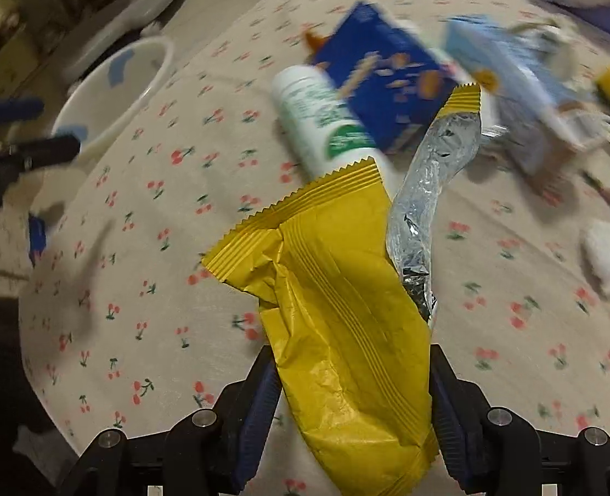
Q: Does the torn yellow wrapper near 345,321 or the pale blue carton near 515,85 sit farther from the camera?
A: The pale blue carton is deeper.
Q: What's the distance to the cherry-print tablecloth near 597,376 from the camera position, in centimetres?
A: The camera is 12.5 cm from the cherry-print tablecloth near 597,376.
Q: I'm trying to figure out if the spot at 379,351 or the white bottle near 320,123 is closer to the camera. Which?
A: The closer one is the spot at 379,351.
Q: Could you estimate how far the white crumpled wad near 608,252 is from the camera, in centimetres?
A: 13.3 cm.
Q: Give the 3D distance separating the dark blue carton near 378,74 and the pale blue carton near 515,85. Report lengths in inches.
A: About 3.2 in apart.
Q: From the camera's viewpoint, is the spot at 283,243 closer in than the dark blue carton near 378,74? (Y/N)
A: Y
